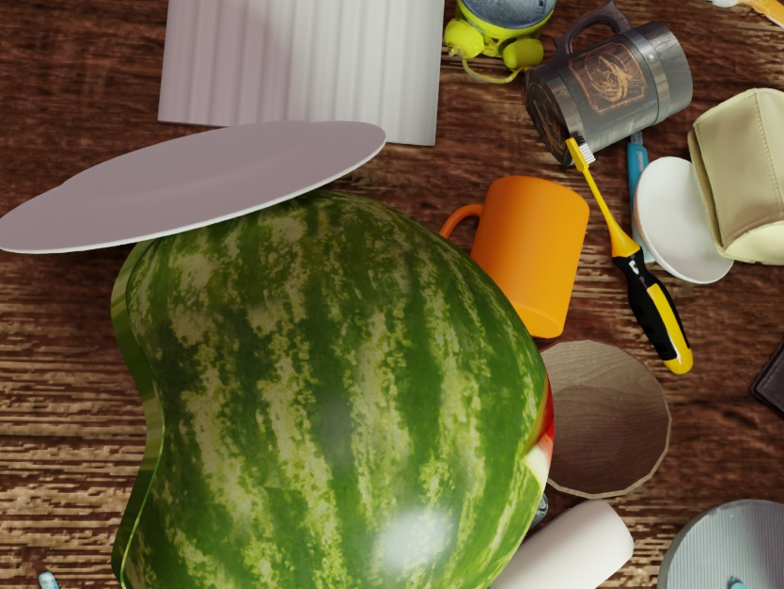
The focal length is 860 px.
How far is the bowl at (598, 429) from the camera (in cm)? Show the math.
Endpoints: (598, 341), (598, 499)
Real size: about 11.2 cm
Apparent size = 499 - 341 = 158 px
Distance = focal length * real size / apparent size = 860 * 11.2 / 158 = 61.0 cm
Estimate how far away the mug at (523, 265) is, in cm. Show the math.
Endpoints: (454, 211), (562, 332)
Real size: about 11.9 cm
Apparent size = sqrt((562 - 454)^2 + (332 - 211)^2) = 162 px
Distance = focal length * real size / apparent size = 860 * 11.9 / 162 = 63.2 cm
